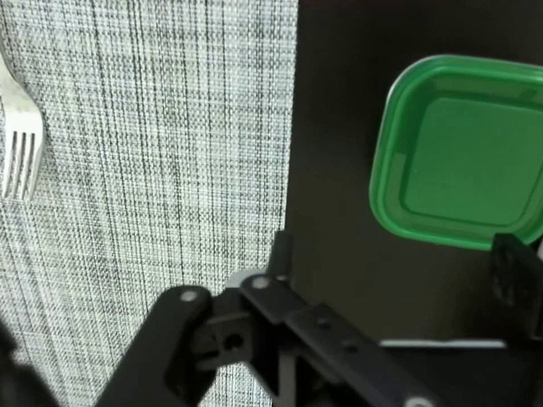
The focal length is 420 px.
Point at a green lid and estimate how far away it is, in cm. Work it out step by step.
Location: (482, 158)
Edges: (466, 248), (496, 60)
Size in the image = √((496 - 466)² + (248 - 60)²) = 190 px
True size ≈ 9.5 cm
Distance = focal length · true size / size in the image = 420 · 9.5 / 190 = 21.0 cm
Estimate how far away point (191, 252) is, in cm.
26.8
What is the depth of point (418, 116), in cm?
19.3
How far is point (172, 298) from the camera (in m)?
0.109
